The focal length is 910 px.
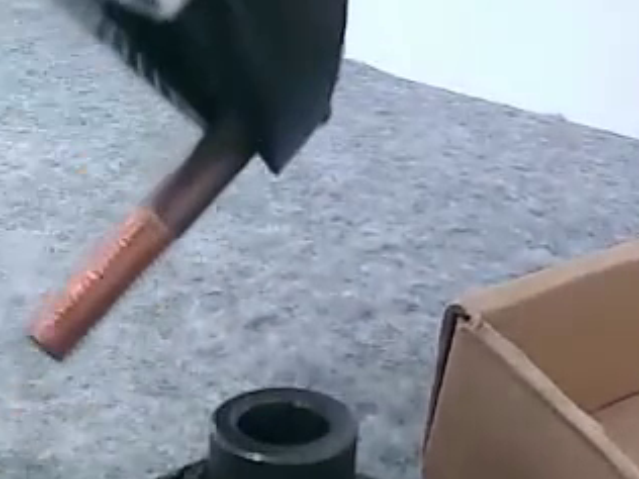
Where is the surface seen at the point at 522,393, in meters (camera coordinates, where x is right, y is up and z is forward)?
(0.033, -0.025, 0.148)

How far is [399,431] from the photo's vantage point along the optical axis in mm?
201

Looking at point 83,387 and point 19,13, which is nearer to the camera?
point 83,387

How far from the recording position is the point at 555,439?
14.3 centimetres

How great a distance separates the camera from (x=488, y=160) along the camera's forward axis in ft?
1.177

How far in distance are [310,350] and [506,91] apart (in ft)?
0.781

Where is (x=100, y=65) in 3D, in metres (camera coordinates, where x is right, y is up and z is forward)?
(-0.103, 0.081, 0.437)

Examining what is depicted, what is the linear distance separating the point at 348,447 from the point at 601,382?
10.4 centimetres

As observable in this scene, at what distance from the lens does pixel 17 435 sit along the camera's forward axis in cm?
19.1

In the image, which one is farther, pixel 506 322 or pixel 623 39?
pixel 623 39

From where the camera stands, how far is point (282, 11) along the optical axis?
12.6 cm

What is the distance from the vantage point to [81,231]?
0.916 ft

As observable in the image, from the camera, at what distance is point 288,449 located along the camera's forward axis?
4.40 inches

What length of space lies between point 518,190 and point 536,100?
0.336ft

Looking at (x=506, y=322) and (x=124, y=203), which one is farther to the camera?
(x=124, y=203)

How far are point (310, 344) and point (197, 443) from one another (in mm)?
48

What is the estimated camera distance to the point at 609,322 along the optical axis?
0.191 metres

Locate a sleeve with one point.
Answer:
[284,435]
